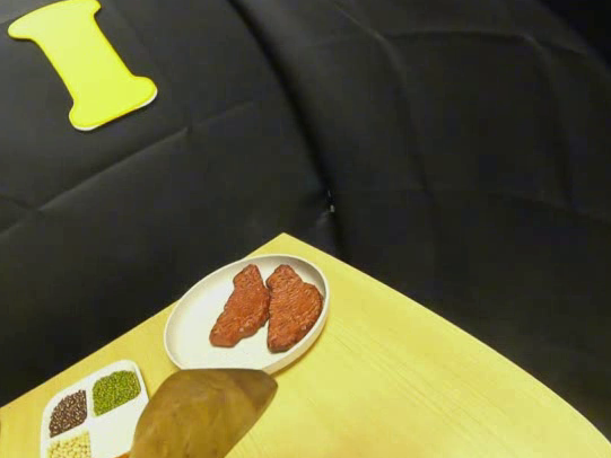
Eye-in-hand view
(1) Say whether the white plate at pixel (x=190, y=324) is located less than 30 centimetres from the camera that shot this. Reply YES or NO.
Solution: NO
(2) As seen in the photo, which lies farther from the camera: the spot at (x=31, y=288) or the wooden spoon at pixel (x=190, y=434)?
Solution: the spot at (x=31, y=288)
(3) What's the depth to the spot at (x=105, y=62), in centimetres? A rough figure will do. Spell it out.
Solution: fifty-two centimetres
